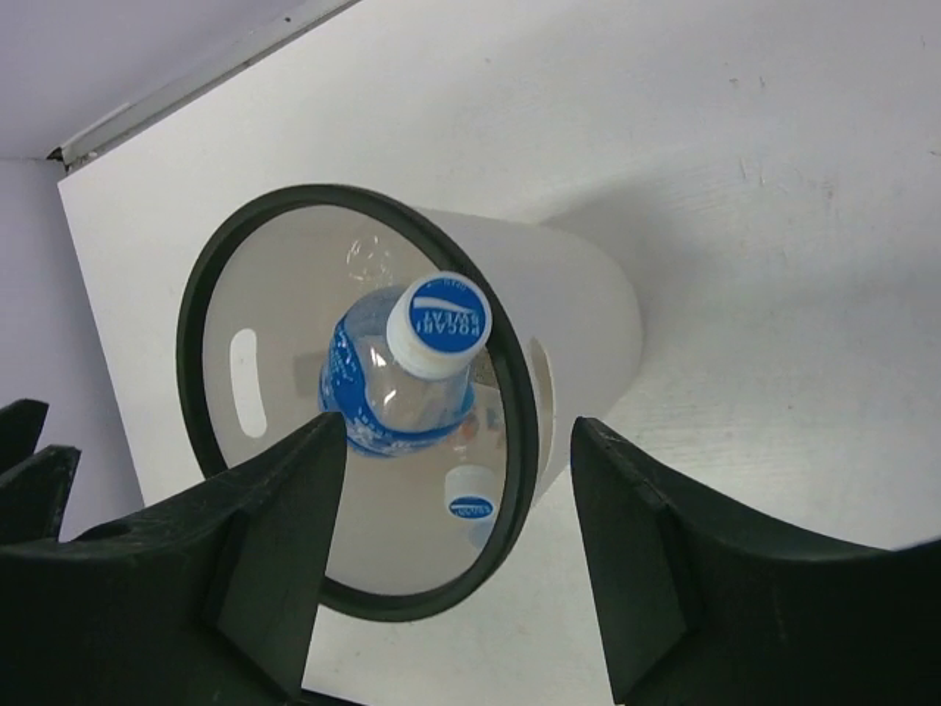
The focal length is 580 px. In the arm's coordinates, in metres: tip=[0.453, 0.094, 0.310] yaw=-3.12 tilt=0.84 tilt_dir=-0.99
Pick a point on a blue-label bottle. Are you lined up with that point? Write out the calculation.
Blue-label bottle: pixel (385, 386)
Spot straight below the gripper: (681, 309)
Gap right in the image ≈ -0.050 m
Gap up in the image ≈ -0.004 m
Image right, in the arm's axes = (cos(yaw), sin(yaw)) = (cos(-3.12), sin(-3.12)) = (-1.000, -0.022)
Image up, in the arm's axes = (-sin(yaw), cos(yaw)) = (0.022, -1.000)
Move = gap right × image right + gap up × image up = -0.050 × (-1.000, -0.022) + (-0.004) × (0.022, -1.000) = (0.050, 0.005) m
Goal = tip + move = (0.453, 0.094) + (0.050, 0.005) = (0.503, 0.099) m
Distance to move = √(0.050² + 0.005²) = 0.050 m
Lined up (within 0.02 m)? 0.050 ≥ 0.02, so no
